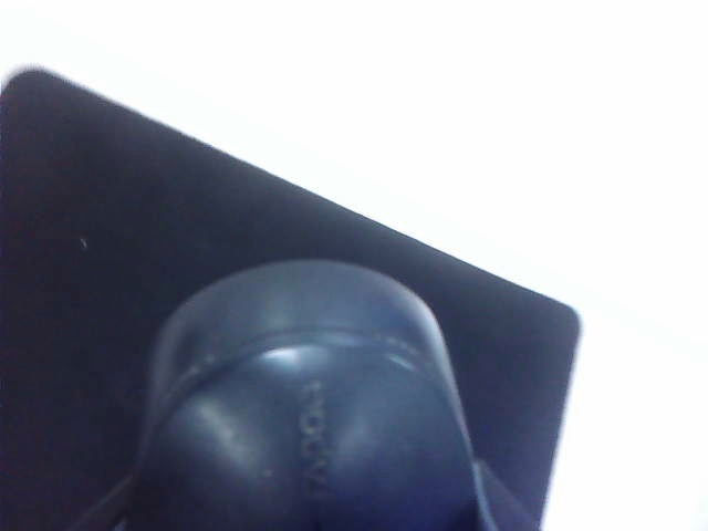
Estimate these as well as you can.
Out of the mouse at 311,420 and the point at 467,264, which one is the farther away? point at 467,264
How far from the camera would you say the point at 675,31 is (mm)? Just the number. 245
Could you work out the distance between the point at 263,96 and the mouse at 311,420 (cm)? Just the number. 13.6
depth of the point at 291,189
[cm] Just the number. 17.3
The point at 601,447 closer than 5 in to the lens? No.
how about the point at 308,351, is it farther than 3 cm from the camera Yes.
